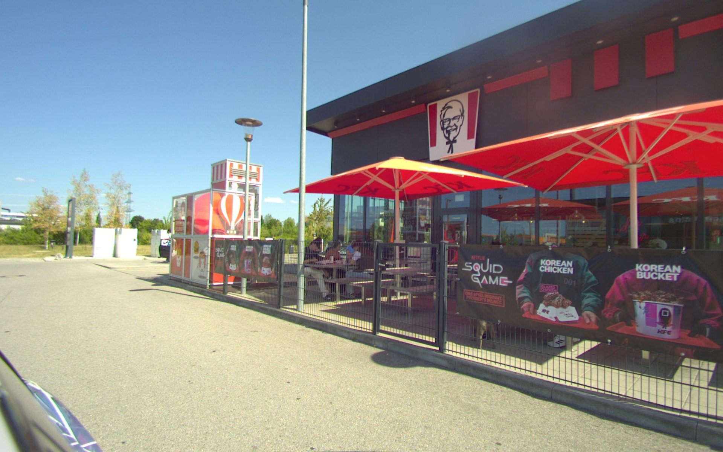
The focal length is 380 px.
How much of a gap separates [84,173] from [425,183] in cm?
4932

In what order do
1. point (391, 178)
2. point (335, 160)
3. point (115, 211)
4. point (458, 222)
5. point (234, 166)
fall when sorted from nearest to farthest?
point (391, 178), point (234, 166), point (335, 160), point (458, 222), point (115, 211)

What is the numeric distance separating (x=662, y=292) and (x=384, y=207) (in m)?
33.7

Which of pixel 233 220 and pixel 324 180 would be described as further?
pixel 233 220

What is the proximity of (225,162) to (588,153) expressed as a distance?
975cm

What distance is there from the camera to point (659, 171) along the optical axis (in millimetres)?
6574

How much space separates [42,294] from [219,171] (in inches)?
220

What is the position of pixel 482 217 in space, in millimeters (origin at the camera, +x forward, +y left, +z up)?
(11590, -3920, 219)

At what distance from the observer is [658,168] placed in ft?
21.4

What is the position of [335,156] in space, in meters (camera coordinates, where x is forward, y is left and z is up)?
(16.03, 0.87, 2.85)

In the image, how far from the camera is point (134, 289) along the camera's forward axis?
1034 centimetres

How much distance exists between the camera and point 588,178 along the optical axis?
7.39 m

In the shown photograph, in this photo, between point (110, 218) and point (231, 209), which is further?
point (110, 218)

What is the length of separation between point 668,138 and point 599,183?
1744 mm

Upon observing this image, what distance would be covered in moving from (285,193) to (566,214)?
11574 mm

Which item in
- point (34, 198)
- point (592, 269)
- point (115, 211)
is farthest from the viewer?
point (115, 211)

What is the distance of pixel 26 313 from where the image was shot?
7165 millimetres

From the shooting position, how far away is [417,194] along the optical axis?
34.7 ft

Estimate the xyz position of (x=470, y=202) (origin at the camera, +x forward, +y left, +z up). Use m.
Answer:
(11.69, -3.57, 0.69)

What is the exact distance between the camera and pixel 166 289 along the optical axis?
1033cm

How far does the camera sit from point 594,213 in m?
13.1

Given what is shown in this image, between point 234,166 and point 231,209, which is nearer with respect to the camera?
point 231,209

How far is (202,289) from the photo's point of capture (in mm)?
9775
